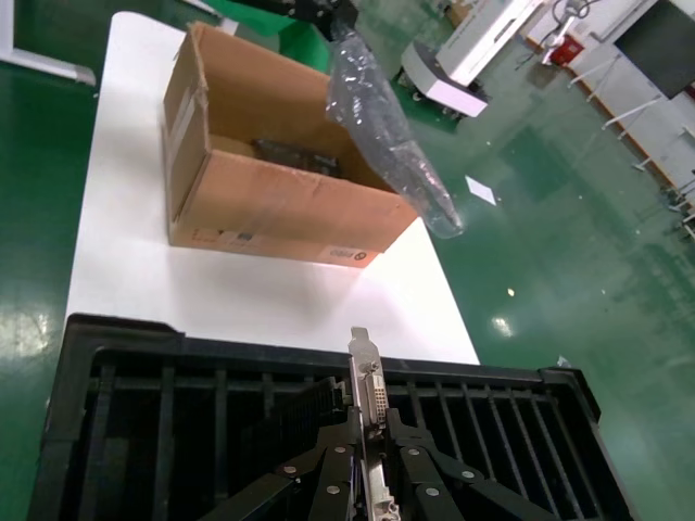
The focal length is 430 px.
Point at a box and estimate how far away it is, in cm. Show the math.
Pixel: (235, 92)
Opposite edges: (278, 256), (300, 64)
Size in the image = √((300 - 278)² + (256 - 64)²) = 193 px
Actual size ≈ 28.5 cm
Depth = focal length × actual size / size in the image = 430 × 28.5 / 193 = 63.5 cm
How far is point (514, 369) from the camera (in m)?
0.514
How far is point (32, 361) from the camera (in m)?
0.960
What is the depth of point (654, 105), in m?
6.146
